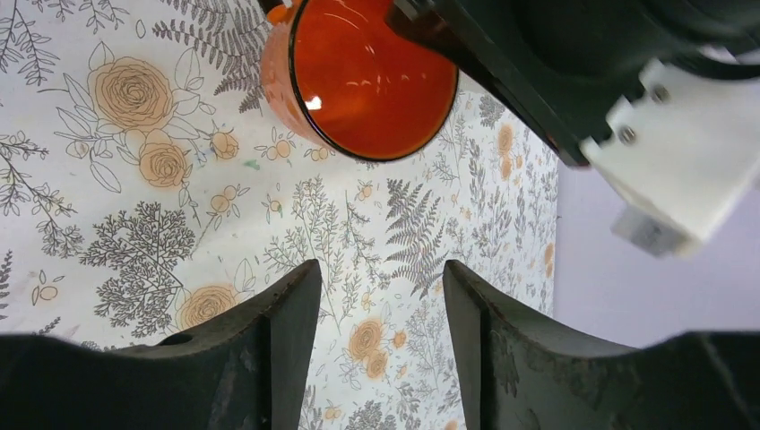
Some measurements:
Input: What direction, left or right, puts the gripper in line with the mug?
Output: Aligning the TCP with the mug requires a shift to the left.
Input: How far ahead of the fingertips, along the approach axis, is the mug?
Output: Counting only the direction the gripper points, the mug is ahead of the jaw tips by 137 mm.
